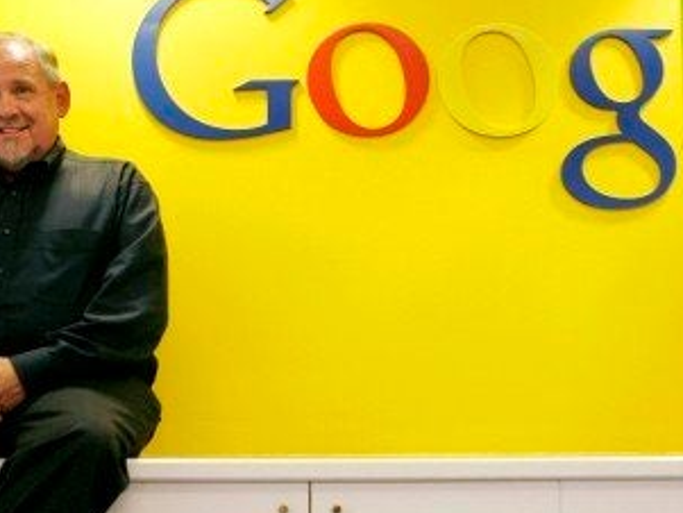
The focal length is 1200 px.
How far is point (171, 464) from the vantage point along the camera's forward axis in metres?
2.35

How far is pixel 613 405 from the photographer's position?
318cm

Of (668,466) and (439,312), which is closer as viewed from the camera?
(668,466)

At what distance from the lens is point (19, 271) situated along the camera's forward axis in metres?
2.65

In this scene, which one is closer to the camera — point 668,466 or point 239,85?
point 668,466

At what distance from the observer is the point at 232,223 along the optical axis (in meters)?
3.22

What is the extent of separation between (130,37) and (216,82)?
0.27m

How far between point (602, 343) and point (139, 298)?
129cm

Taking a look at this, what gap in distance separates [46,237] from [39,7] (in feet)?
2.95

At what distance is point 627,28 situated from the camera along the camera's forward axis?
3.27m

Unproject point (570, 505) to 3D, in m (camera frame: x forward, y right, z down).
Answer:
(2.38, 0.46, 0.49)

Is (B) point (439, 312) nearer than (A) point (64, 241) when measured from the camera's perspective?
No

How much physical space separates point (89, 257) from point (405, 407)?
980 millimetres

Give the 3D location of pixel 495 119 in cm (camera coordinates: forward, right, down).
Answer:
(326, 42, -37)

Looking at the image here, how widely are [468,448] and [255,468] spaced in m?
0.96

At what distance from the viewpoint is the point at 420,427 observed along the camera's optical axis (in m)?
3.18

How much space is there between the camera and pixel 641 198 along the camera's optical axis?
3.21 m

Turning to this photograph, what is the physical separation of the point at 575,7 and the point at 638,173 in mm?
487

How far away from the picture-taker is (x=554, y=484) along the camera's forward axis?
239 centimetres

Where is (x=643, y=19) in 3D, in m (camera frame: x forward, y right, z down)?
(3.29, 0.83, -0.65)

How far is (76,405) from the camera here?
7.81ft
